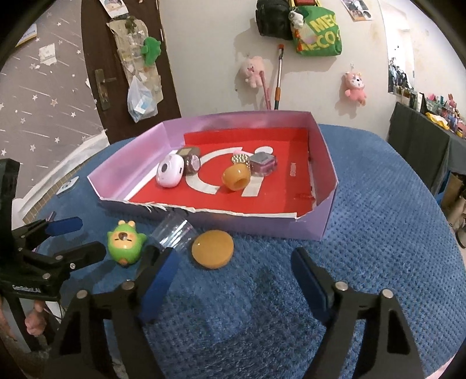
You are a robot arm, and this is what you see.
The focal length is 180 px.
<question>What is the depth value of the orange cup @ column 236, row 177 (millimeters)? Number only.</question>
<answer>212</answer>
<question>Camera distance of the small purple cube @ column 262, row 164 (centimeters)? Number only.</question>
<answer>23.4</answer>
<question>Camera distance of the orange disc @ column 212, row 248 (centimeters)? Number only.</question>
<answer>15.0</answer>
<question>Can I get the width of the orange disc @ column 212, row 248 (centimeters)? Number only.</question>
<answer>3.9</answer>
